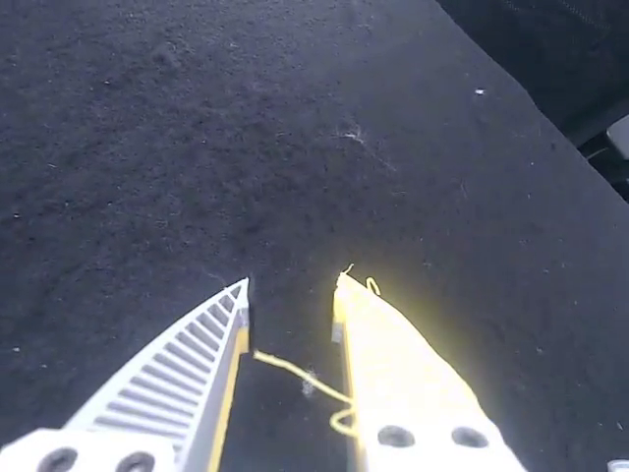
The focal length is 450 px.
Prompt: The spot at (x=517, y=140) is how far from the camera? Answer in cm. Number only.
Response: 34.1

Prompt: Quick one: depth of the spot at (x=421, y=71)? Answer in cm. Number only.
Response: 32.3

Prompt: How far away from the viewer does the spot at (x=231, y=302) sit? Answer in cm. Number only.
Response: 13.2

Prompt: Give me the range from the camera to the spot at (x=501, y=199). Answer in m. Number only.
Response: 0.301

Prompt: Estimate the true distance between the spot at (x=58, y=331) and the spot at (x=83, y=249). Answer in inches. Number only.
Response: 1.2

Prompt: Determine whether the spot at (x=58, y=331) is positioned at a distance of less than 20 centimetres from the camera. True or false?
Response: True.

